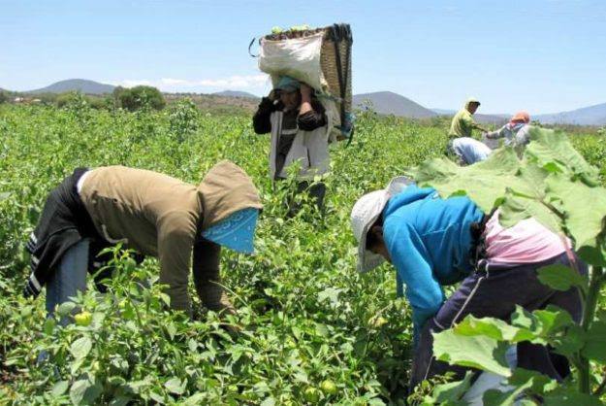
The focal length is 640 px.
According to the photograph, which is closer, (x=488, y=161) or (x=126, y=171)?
(x=488, y=161)

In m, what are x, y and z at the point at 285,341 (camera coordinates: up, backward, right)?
(-0.47, -2.17, -0.06)

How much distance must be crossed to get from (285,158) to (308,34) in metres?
0.88

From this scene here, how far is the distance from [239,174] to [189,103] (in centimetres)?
859

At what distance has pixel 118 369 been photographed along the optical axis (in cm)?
191

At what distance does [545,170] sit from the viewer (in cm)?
85

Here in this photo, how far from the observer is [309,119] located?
4.27 meters

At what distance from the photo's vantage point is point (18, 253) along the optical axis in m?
3.27

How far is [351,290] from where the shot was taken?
2.65m

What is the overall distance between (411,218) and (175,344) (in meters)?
0.86

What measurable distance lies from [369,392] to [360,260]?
470 millimetres

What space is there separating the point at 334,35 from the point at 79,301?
3136 mm

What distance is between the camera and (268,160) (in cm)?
534

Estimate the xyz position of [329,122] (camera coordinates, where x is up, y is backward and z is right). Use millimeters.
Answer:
(563, -4527, 184)

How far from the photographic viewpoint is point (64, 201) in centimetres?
255

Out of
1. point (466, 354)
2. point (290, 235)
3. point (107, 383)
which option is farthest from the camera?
point (290, 235)

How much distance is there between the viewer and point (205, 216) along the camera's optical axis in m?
2.32

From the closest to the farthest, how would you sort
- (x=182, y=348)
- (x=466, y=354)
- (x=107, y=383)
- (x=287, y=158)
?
(x=466, y=354) < (x=107, y=383) < (x=182, y=348) < (x=287, y=158)

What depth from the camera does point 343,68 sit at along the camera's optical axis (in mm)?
4645

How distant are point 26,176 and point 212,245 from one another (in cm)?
159

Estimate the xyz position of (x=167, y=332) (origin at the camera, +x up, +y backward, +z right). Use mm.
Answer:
(-420, -2086, -441)

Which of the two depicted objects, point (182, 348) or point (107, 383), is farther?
point (182, 348)

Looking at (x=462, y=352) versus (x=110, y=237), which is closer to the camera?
(x=462, y=352)
